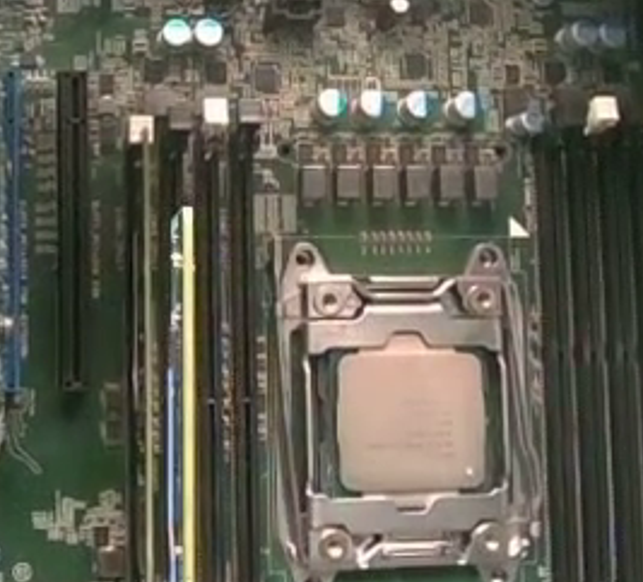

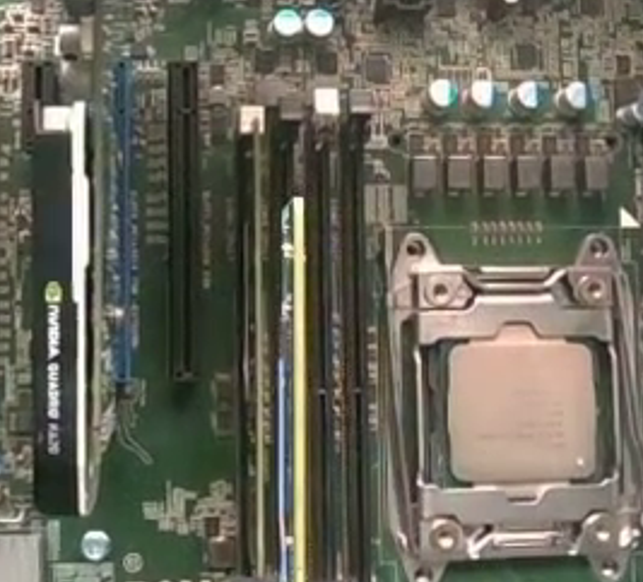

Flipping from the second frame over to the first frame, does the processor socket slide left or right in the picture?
left
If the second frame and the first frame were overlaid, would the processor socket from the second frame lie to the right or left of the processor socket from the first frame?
right
